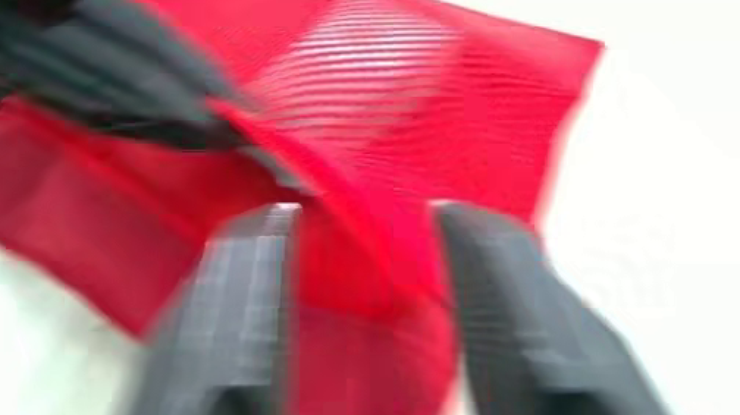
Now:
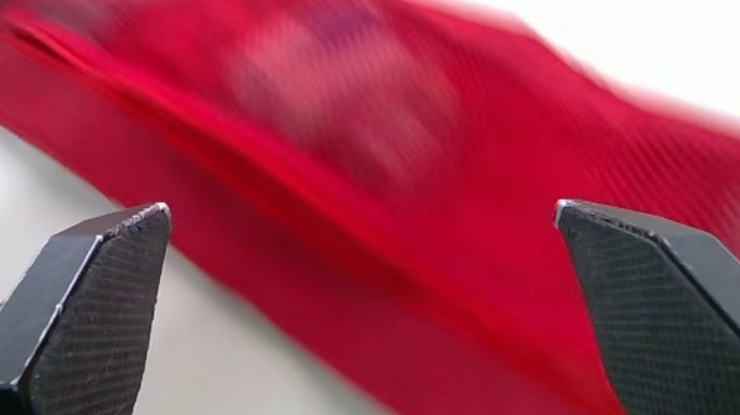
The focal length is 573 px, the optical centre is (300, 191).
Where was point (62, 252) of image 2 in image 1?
on the gripper
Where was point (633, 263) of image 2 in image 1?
on the gripper
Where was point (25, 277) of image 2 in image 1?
on the gripper
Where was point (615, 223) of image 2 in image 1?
on the gripper
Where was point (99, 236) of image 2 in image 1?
on the gripper
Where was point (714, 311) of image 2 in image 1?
on the gripper
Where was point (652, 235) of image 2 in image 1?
on the gripper
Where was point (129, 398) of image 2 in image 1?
on the gripper
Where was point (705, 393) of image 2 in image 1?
on the gripper
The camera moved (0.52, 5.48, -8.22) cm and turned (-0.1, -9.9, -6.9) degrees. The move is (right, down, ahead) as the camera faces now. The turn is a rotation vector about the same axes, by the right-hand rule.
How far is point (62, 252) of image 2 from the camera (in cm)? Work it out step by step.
Same point in image 1: it moves with the camera, so can't triangulate
Estimated depth ≈ 7.2 cm
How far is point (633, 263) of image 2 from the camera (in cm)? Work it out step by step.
Same point in image 1: it moves with the camera, so can't triangulate
Estimated depth ≈ 7.8 cm
